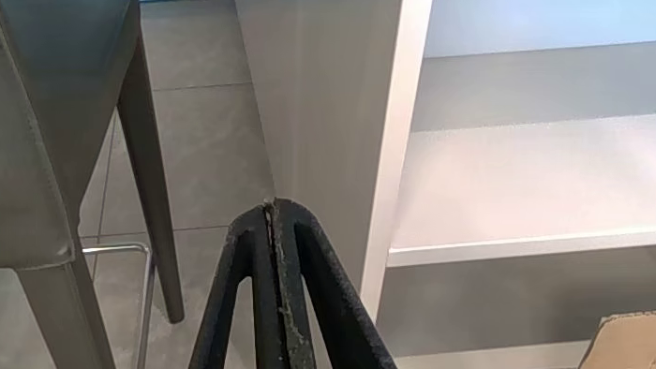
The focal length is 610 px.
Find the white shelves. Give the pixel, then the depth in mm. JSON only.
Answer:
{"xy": [596, 176], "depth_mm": 585}

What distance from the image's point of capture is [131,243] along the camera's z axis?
3.643 feet

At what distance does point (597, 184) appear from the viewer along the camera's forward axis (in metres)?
0.575

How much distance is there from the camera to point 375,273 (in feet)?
1.617

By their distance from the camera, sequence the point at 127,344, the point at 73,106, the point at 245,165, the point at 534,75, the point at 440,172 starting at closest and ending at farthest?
1. the point at 73,106
2. the point at 440,172
3. the point at 534,75
4. the point at 127,344
5. the point at 245,165

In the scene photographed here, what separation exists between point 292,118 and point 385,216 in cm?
41.4

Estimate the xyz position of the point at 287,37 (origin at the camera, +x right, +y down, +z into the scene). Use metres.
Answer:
(-0.059, -0.194, 0.826)

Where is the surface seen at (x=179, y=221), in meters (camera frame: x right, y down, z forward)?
(-0.303, 0.074, 1.188)

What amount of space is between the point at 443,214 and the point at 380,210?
0.307ft

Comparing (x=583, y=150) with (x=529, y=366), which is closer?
(x=583, y=150)

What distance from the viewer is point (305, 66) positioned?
27.62 inches

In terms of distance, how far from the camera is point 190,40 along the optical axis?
5.995 ft

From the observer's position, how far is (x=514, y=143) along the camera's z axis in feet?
2.034

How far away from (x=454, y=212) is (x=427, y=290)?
418 mm

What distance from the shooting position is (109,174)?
1.304m

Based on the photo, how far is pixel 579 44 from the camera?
80.1 centimetres

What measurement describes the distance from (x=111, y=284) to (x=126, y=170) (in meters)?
0.358

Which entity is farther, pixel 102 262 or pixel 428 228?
pixel 102 262
